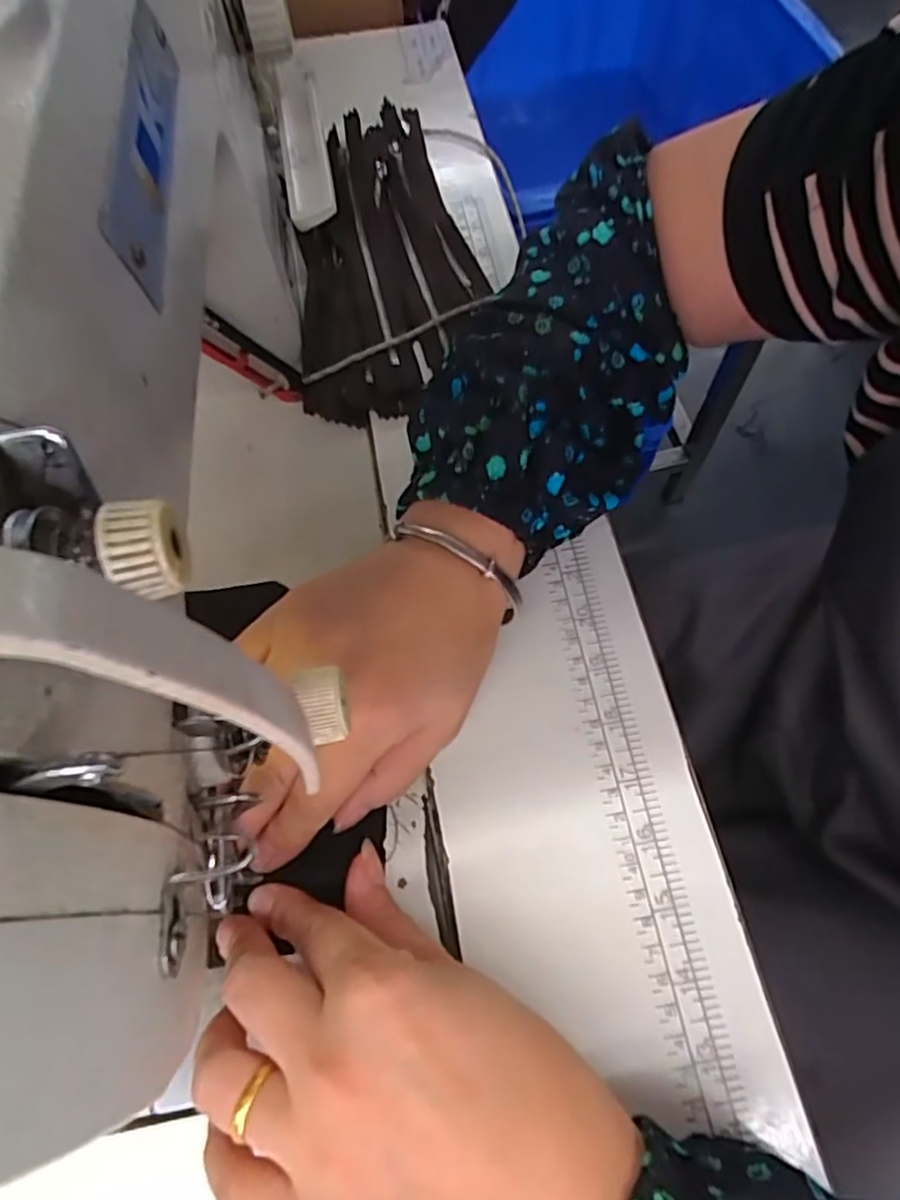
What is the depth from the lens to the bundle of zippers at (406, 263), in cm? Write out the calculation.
Edge pixels: (386, 99), (394, 418)
True size across the view ≈ 19.6 cm
Size in pixels = √((394 − 386)² + (418 − 99)²) = 319 px
Focal length ≈ 670 px
Distance = focal length × true size / size in pixels = 670 × 19.6 / 319 = 41.2 cm
